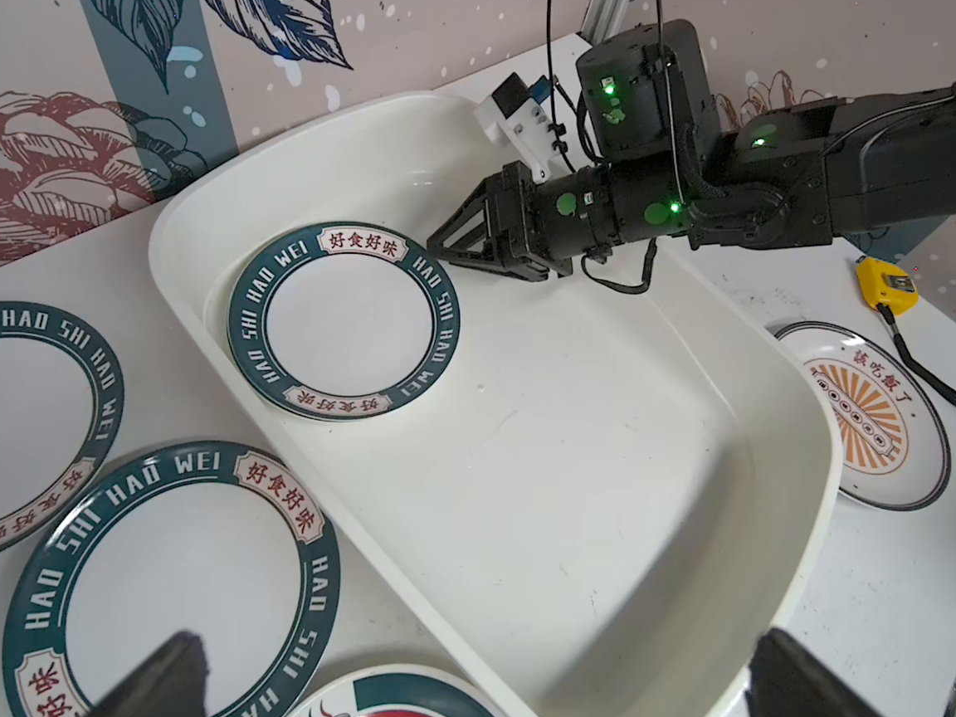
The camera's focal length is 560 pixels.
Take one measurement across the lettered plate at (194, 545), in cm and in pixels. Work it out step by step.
Real span: about 18.0 cm
Opposite edges: (22, 576), (330, 630)
Span in the image = sqrt((330 - 22)^2 + (630 - 576)^2) = 313 px
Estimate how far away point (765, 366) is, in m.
0.44
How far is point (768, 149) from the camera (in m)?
0.32
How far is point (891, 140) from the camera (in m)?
0.28
